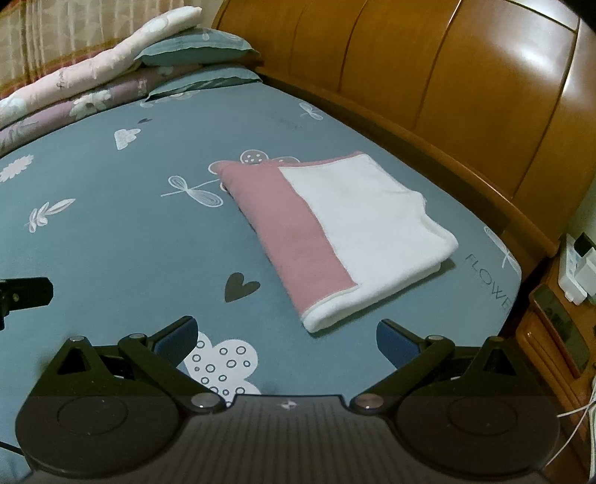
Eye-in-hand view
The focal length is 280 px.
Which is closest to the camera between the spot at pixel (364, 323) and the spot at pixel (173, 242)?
The spot at pixel (364, 323)
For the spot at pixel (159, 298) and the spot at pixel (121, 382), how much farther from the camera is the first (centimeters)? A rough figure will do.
About 22 centimetres
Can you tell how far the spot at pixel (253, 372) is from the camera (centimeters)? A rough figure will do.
About 24 centimetres
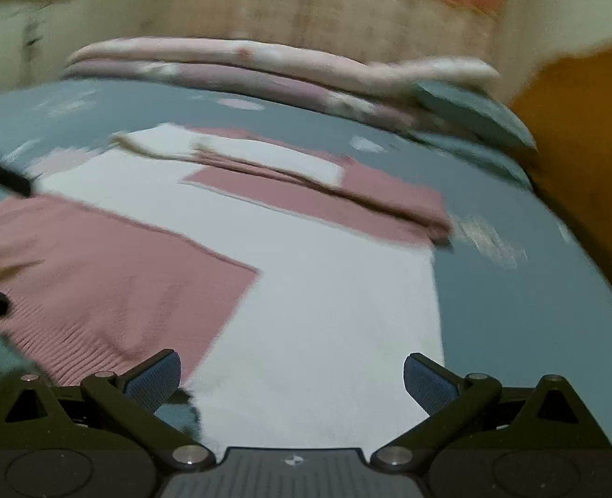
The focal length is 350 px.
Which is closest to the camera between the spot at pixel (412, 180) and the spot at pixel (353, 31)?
The spot at pixel (412, 180)
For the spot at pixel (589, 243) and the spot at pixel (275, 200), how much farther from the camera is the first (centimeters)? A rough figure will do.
About 18 centimetres
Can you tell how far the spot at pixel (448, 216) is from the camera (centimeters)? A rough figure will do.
About 49 centimetres
